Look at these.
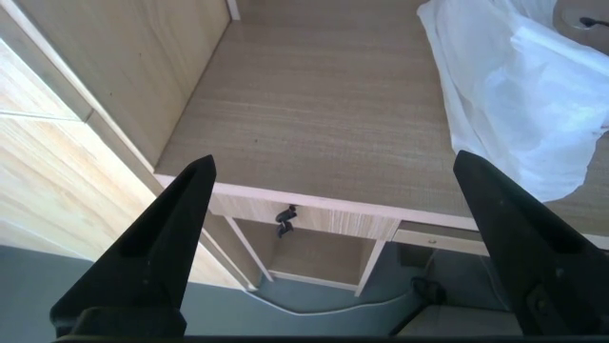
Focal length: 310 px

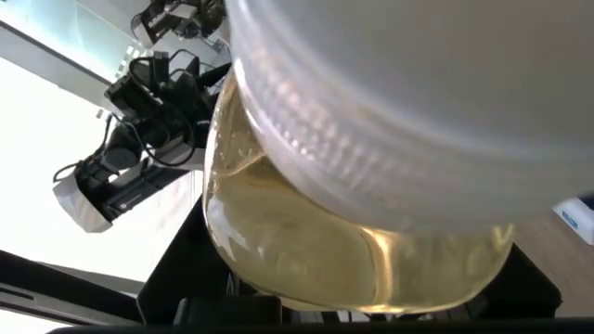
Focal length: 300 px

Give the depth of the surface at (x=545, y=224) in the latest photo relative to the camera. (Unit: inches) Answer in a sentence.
From the lens, the surface at (x=545, y=224) in the latest photo is about 13.3 in away.

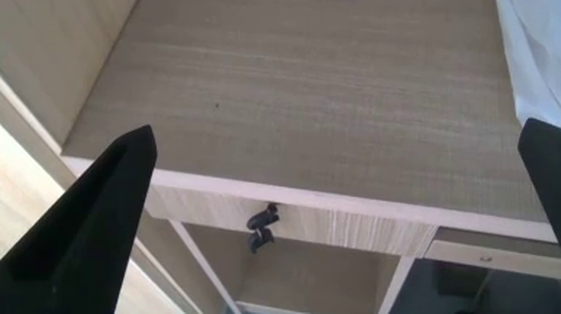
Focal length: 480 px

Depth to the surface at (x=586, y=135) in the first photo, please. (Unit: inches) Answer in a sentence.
The surface at (x=586, y=135) in the first photo lies at roughly 10.6 in from the camera.

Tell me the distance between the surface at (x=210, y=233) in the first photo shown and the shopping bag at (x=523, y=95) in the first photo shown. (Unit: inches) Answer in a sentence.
The distance separating the surface at (x=210, y=233) in the first photo shown and the shopping bag at (x=523, y=95) in the first photo shown is roughly 20.8 in.

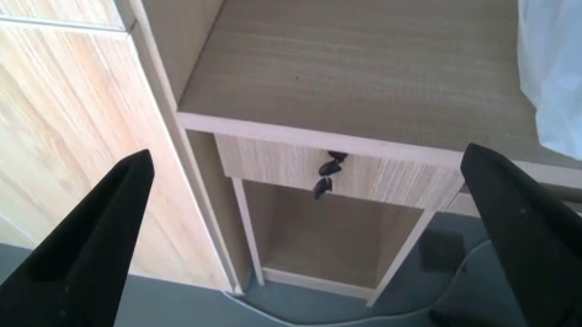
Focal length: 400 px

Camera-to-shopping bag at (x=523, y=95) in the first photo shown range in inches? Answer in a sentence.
By my estimate, the shopping bag at (x=523, y=95) in the first photo shown is 10.7 in from the camera.

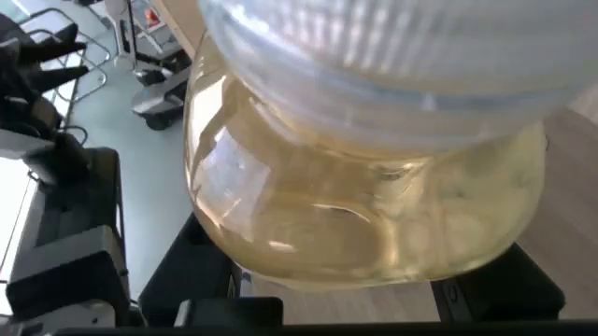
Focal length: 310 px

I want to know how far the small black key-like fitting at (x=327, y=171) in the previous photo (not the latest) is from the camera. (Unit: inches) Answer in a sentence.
By my estimate, the small black key-like fitting at (x=327, y=171) in the previous photo (not the latest) is 17.7 in from the camera.

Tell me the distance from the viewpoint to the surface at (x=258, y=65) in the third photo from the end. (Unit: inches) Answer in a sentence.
The surface at (x=258, y=65) in the third photo from the end appears at a camera distance of 17.0 in.

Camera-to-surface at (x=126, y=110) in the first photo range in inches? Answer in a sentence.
The surface at (x=126, y=110) in the first photo appears at a camera distance of 13.0 in.

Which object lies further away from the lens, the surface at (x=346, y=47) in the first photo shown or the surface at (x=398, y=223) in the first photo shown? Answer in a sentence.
Between the surface at (x=346, y=47) in the first photo shown and the surface at (x=398, y=223) in the first photo shown, the one lying at greater depth is the surface at (x=346, y=47) in the first photo shown.

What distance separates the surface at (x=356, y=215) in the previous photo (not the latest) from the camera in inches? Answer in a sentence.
The surface at (x=356, y=215) in the previous photo (not the latest) appears at a camera distance of 39.7 in.

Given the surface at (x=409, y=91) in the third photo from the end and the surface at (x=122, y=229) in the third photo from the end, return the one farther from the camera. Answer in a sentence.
Of the surface at (x=409, y=91) in the third photo from the end and the surface at (x=122, y=229) in the third photo from the end, the more remote from the camera is the surface at (x=409, y=91) in the third photo from the end.

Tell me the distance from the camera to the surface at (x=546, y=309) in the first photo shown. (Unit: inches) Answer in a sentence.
The depth at the surface at (x=546, y=309) in the first photo shown is 3.1 in.

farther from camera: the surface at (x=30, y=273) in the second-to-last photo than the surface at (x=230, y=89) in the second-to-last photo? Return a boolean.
False

